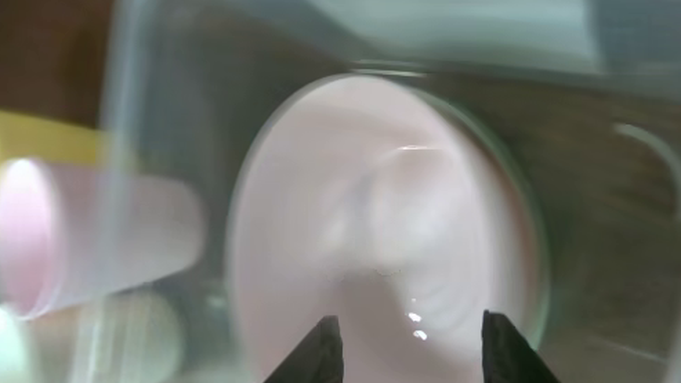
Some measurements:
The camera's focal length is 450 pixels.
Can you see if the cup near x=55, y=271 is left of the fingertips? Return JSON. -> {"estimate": true}
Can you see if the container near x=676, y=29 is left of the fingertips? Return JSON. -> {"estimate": false}
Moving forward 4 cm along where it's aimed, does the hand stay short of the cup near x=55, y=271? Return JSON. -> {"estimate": true}
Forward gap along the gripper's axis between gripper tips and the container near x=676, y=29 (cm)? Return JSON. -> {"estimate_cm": 8.8}
